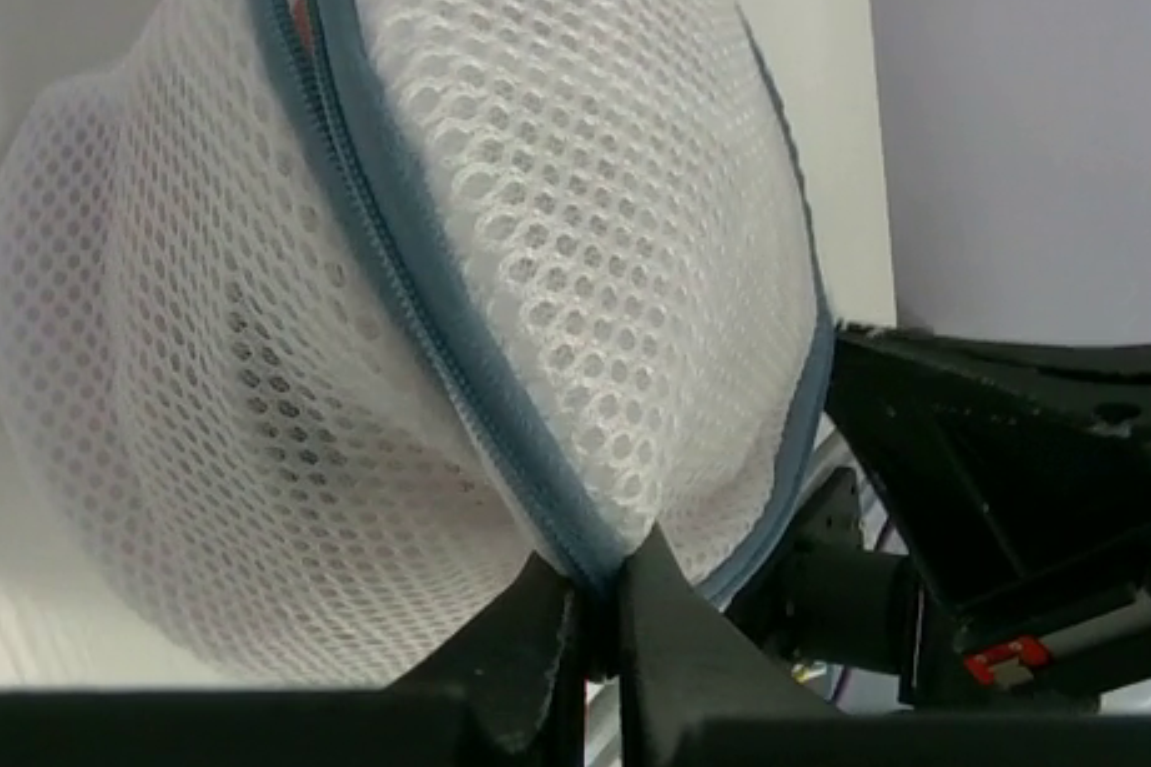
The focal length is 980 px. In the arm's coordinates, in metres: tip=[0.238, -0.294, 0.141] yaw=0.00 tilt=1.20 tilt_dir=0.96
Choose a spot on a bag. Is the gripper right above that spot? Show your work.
Bag: at (403, 283)
Going straight down, the gripper lands at: (120, 477)
Offset right in the picture ≈ -0.039 m (as if seen from straight overhead; perspective puts the point's pixel right of the landing spot)
Offset up in the picture ≈ 0.033 m
Picture right, in the arm's axes = (cos(yaw), sin(yaw)) = (cos(0.00), sin(0.00)) = (1.000, 0.000)
Picture up, in the arm's axes = (-sin(yaw), cos(yaw)) = (0.000, 1.000)
Move = offset right × picture right + offset up × picture up = -0.039 × (1.000, 0.000) + 0.033 × (0.000, 1.000) = (-0.039, 0.033) m
New position = tip + move = (0.238, -0.294) + (-0.039, 0.033) = (0.199, -0.261) m
Distance to move = √((-0.039)² + 0.033²) = 0.051 m
Lined up (within 0.02 m)? 0.051 ≥ 0.02, so no
